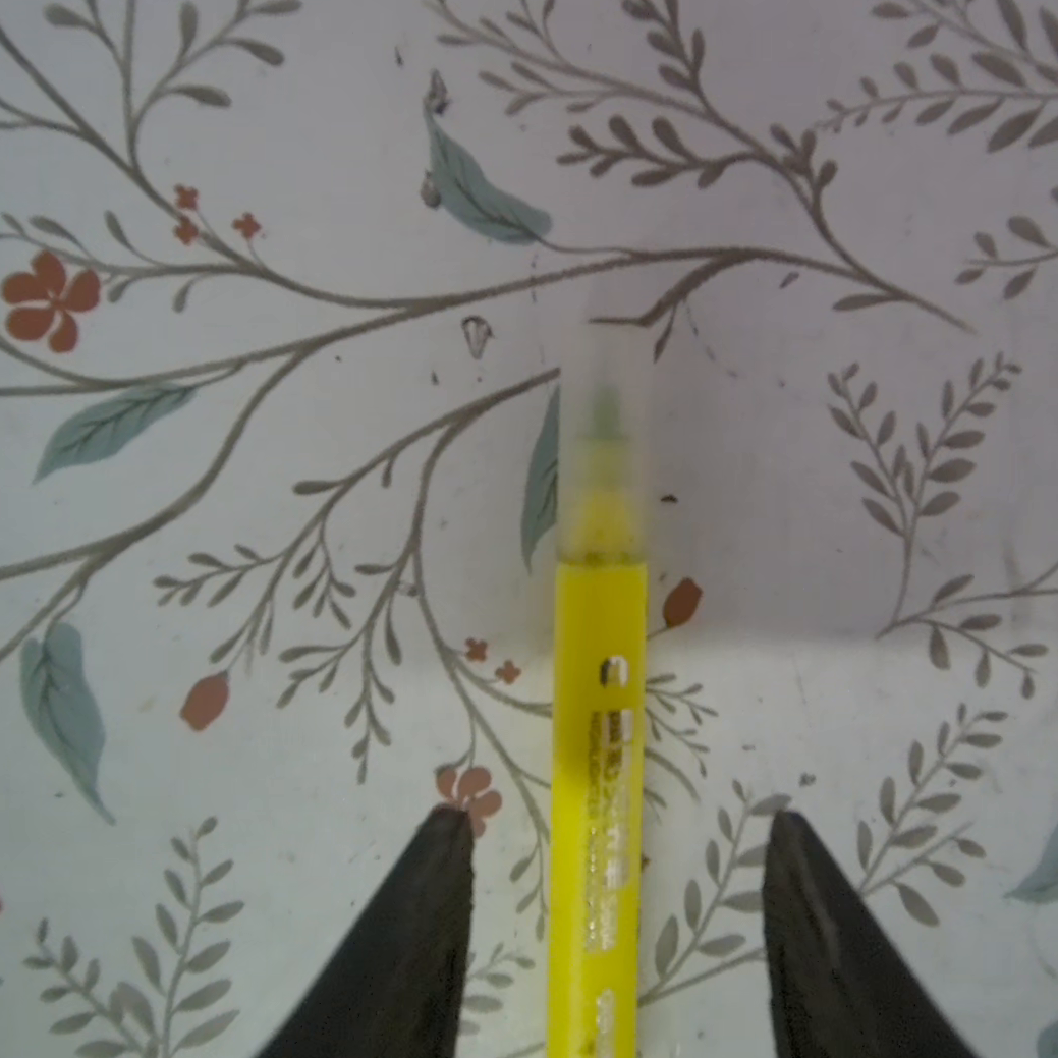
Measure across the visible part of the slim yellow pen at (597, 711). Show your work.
Real size ≈ 1.5 cm
Edge pixels: (553, 711), (644, 713)
Apparent size = sqrt((644 - 553)^2 + (713 - 711)^2) = 91 px
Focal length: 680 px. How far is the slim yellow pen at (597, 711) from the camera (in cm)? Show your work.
Depth = focal length * real size / apparent size = 680 * 1.5 / 91 = 11.2 cm
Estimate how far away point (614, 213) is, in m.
0.119
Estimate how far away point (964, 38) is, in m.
0.121
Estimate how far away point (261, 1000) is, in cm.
12.2
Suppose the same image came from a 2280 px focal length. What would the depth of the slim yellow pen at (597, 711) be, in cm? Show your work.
Depth = focal length * real size / apparent size = 2280 * 1.5 / 91 = 37.6 cm
